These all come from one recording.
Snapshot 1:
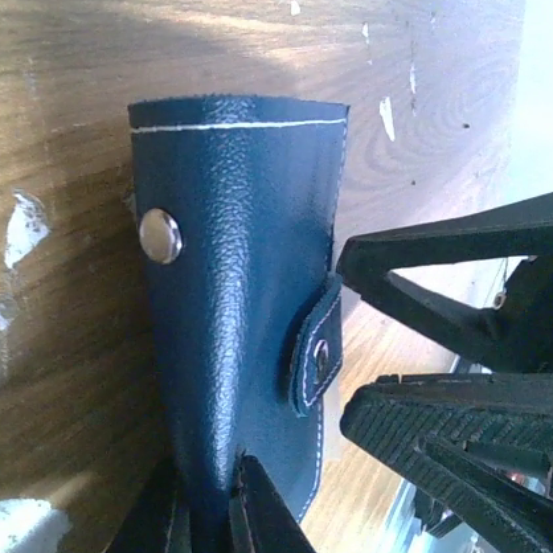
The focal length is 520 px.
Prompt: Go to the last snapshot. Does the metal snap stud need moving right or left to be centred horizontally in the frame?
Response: Right

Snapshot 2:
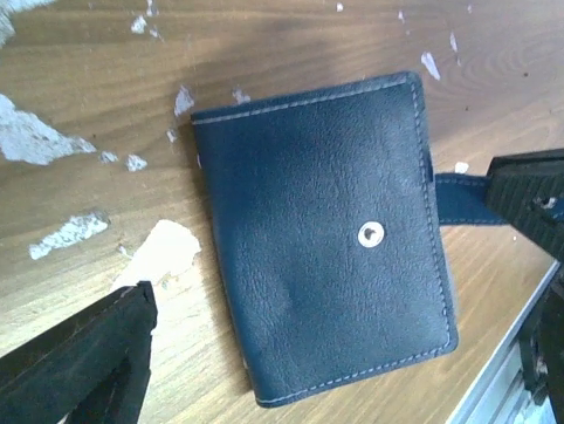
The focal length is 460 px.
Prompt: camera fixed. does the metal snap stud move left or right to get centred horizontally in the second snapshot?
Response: Left

